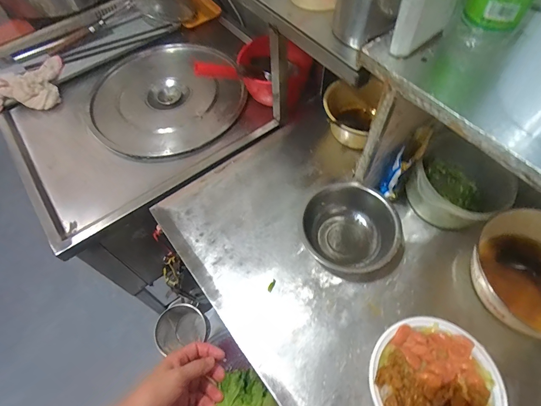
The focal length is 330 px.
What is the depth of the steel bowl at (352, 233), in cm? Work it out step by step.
Opposite edges: (302, 228), (402, 228)
Actual span ≈ 17.0 cm
Span in the image = 402 - 302 = 100 px
Depth = focal length × actual span / span in the image = 330 × 17.0 / 100 = 56.1 cm
